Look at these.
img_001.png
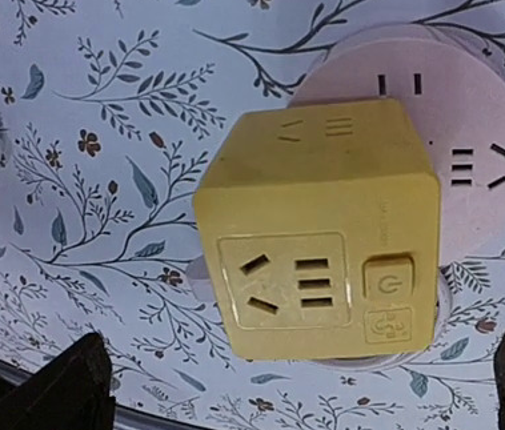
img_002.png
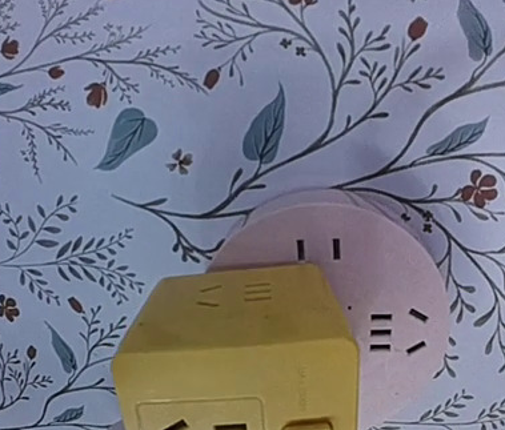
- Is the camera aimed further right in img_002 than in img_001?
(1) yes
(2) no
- 1
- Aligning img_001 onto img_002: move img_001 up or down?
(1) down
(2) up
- 1
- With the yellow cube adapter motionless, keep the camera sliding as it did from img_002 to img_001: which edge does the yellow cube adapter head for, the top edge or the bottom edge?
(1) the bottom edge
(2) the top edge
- 2
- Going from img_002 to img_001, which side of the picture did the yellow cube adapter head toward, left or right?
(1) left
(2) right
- 2
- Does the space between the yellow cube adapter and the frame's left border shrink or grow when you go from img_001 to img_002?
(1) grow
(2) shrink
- 2
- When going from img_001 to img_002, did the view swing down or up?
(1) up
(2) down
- 1
